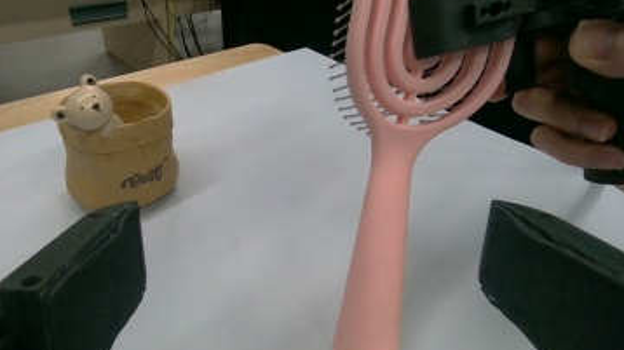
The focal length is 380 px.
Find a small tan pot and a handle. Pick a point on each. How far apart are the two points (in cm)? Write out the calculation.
Small tan pot: pixel (122, 164), depth ≈ 26.0 cm
Handle: pixel (607, 94), depth ≈ 18.2 cm
Gap across the image ≈ 26.7 cm
Depth gap = 26.0 − 18.2 = 7.8 cm
Straight-line distance = √(gap across the image² + depth gap²) = √(26.7² + 7.8²) = 27.8 cm
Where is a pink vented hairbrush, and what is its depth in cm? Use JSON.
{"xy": [415, 94], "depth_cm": 15.7}
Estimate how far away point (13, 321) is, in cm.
5.7
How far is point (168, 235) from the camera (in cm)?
28.1
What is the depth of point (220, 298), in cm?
24.5
